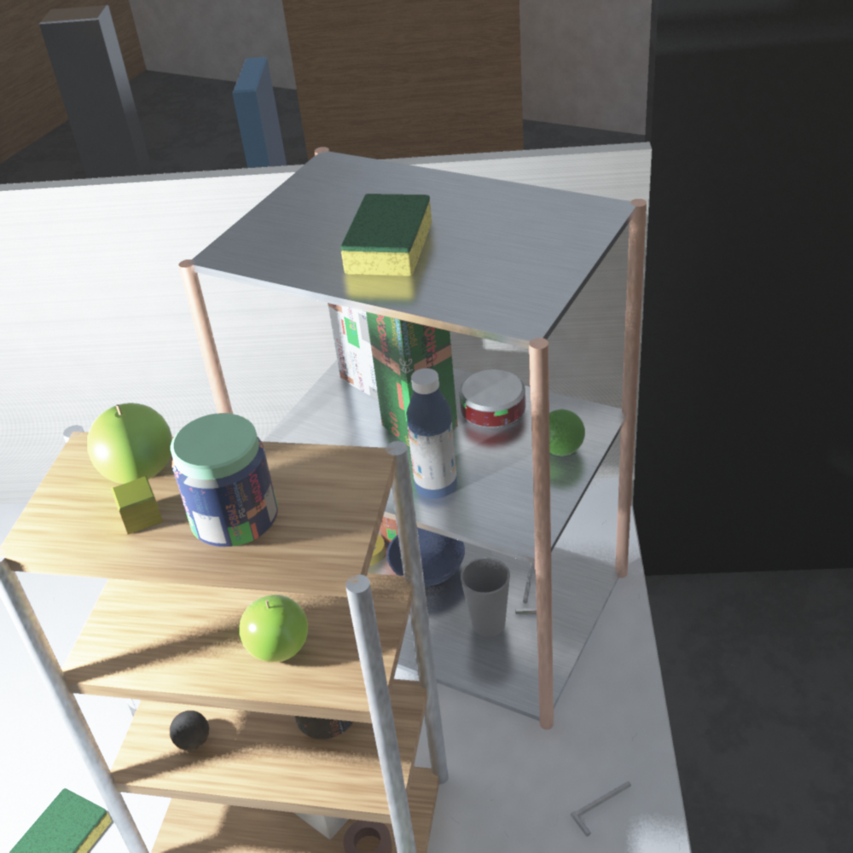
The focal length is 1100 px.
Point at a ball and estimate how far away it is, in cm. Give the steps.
Location: (188, 730)
Opposite edges: (174, 744), (203, 715)
Span in pixels = √((203 - 174)² + (744 - 715)²) = 41 px
True span ≈ 4.2 cm
Distance from the camera = focal length × true span / span in pixels = 1100 × 4.2 / 41 = 112.7 cm
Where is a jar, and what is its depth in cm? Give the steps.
Location: (223, 479)
Opposite edges: (205, 415), (244, 543)
Span in pixels = √((244 - 205)² + (543 - 415)²) = 134 px
True span ≈ 11.3 cm
Distance from the camera = focal length × true span / span in pixels = 1100 × 11.3 / 134 = 92.8 cm
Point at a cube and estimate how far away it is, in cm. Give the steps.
Location: (136, 505)
Opposite edges: (129, 482), (145, 528)
Span in pixels = √((145 - 129)² + (528 - 482)²) = 49 px
True span ≈ 4.2 cm
Distance from the camera = focal length × true span / span in pixels = 1100 × 4.2 / 49 = 94.3 cm
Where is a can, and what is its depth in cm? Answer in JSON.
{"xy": [492, 398], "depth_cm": 138.7}
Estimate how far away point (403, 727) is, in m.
1.199
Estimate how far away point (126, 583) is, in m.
1.156
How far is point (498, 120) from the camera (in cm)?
339.1
